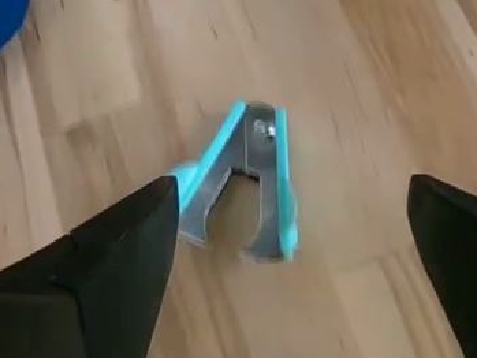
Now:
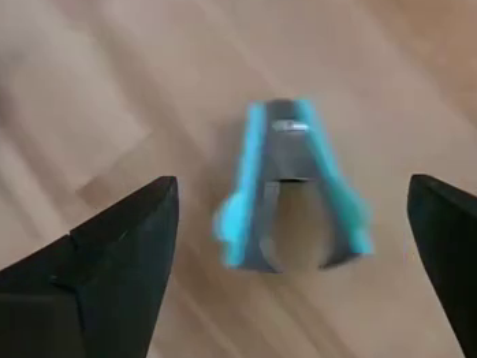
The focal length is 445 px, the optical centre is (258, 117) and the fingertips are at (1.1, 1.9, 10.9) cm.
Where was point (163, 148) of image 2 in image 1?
[150, 113]
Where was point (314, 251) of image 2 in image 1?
[241, 235]
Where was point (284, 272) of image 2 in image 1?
[210, 245]
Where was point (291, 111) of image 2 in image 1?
[267, 116]
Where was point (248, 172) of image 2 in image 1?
[211, 154]
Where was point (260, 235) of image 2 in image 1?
[201, 209]
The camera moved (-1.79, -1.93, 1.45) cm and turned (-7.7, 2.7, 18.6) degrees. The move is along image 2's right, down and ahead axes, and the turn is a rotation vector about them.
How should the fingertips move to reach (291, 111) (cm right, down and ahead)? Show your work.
In image 1: (267, 116)
Lens distortion: small
Corrected for the turn = (267, 116) rotated by (7.7, -2.7, -18.6) degrees = (236, 57)
Parallax in x = 236 − 291 = -55 px
Pixels from centre = 236 − 258 = -22 px
Depth = (focal length × move right − pixels from centre × move ahead) ÷ parallax = (445 × (-1.79) − (-22) × 1.45) ÷ (-55) = (-796.55 − (-31.9)) ÷ (-55) = -764.65 ÷ (-55) = 13.9 cm
Right of the camera = (x − centre x) × depth ÷ focal length = (291 − 258) × 13.9 ÷ 445 = 1.0 cm
Down from the camera = (y − centre y) × depth ÷ focal length = (111 − 117) × 13.9 ÷ 445 = -0.2 cm
Offset = (right, down, depth) − fingertips = (1.0, -0.2, 13.9) − (1.1, 1.9, 10.9) = (-0.1, -2.1, 3.0) cm
If I closed now, would that point be between the fingertips? no
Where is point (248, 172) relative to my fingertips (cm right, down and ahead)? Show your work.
In image 1: (211, 154)
Lens distortion: small
Corrected for the turn = (211, 154) rotated by (7.7, -2.7, -18.6) degrees = (195, 112)
Parallax in y = 112 − 172 = -60 px
Pixels from centre = 112 − 117 = -5 px
Depth = (focal length × move down − pixels from centre × move ahead) ÷ parallax = (445 × (-1.93) − (-5) × 1.45) ÷ (-60) = (-858.85 − (-7.25)) ÷ (-60) = -851.6 ÷ (-60) = 14.2 cm
Right of the camera = (x − centre x) × depth ÷ focal length = (248 − 258) × 14.2 ÷ 445 = -0.3 cm
Down from the camera = (y − centre y) × depth ÷ focal length = (172 − 117) × 14.2 ÷ 445 = 1.8 cm
Offset = (right, down, depth) − fingertips = (-0.3, 1.8, 14.2) − (1.1, 1.9, 10.9) = (-1.4, -0.1, 3.3) cm
If I closed now, would that point be between the fingertips? no
